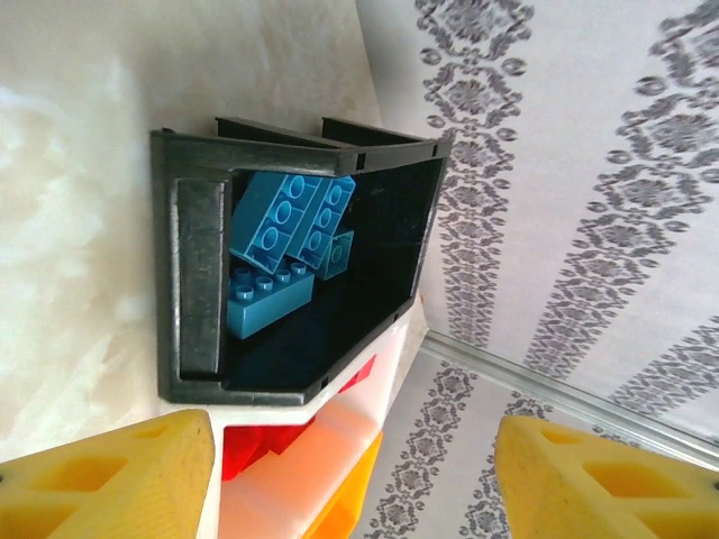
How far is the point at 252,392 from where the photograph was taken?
0.674 feet

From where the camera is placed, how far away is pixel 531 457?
78 mm

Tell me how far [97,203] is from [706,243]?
389 mm

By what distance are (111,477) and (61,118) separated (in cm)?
13.4

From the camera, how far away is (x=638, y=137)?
27.2 cm

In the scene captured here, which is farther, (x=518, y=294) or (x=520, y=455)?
(x=518, y=294)

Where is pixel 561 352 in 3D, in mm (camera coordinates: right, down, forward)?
(301, 113, 633)

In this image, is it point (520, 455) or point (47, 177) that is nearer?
point (520, 455)

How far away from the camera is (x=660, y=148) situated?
271 mm

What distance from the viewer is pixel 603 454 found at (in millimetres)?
72

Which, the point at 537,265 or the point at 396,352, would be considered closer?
the point at 396,352

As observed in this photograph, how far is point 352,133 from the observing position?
0.267 m

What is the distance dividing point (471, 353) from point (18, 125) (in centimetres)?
75.3

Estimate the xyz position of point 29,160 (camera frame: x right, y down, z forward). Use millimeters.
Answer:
(-107, -38, 145)

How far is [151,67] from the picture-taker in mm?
171

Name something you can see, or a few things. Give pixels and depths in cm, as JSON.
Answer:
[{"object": "black bin", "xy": [191, 281], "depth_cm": 17.7}]

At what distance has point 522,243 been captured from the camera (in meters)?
0.438

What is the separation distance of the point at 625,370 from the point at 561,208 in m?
0.340
